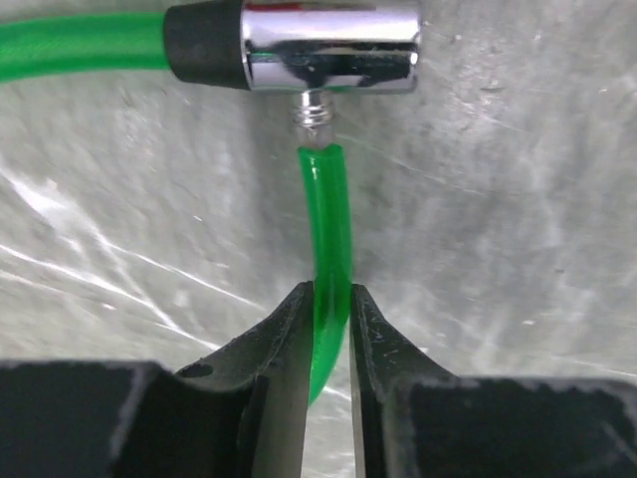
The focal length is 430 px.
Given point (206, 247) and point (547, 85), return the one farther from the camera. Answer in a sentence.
When point (206, 247) and point (547, 85) are compared by camera distance, the farther is point (206, 247).
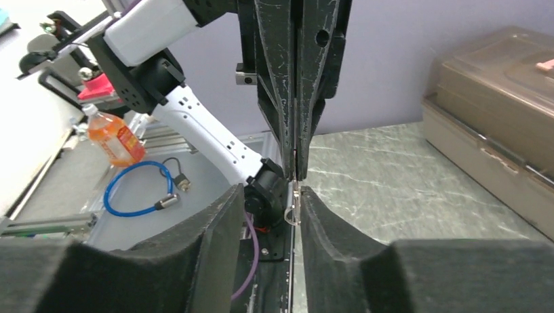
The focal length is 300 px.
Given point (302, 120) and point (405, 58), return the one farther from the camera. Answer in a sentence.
When point (302, 120) and point (405, 58) are compared by camera distance, the farther is point (405, 58).
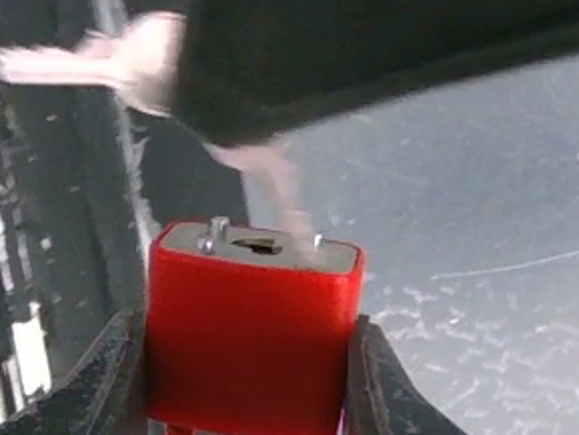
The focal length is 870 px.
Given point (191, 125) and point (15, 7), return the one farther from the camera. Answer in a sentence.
When point (191, 125) and point (15, 7) are compared by camera distance, the farther is point (15, 7).
